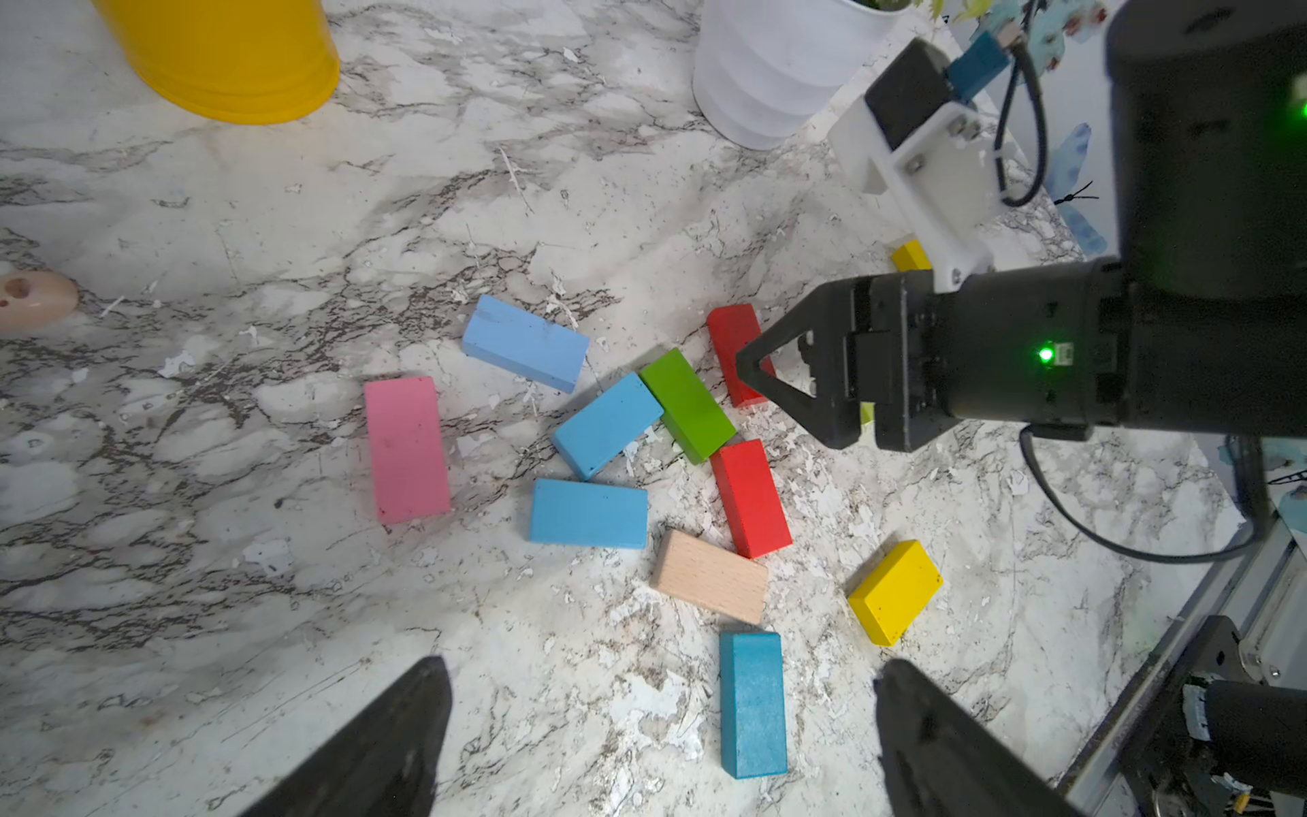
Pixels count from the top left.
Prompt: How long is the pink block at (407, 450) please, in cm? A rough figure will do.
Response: 6

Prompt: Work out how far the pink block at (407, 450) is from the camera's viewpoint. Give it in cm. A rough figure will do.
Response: 21

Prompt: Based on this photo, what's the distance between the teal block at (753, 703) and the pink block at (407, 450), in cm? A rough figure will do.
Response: 20

